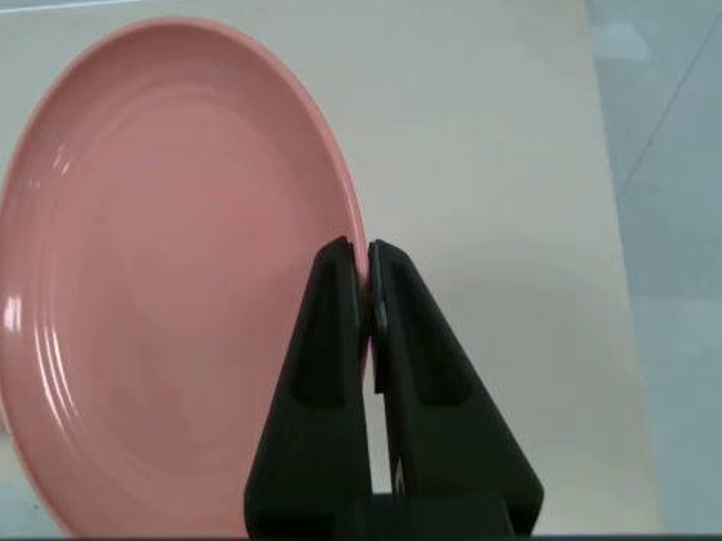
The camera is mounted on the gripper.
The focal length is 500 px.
**Question:** Please report the distance between the lens and pixel 124,282. Measure in millimetres. No need to be exact. Tell me briefly.
**Answer:** 173 mm or so.

**Question:** Please report the distance between the lens and pixel 597,334. Measure in millimetres. No need to be exact. Tell me briefly.
**Answer:** 361 mm or so.

**Question:** Please report the distance between the lens and pixel 639,252. Measure in millimetres. No need to be exact. Tell me briefly.
**Answer:** 1075 mm or so.

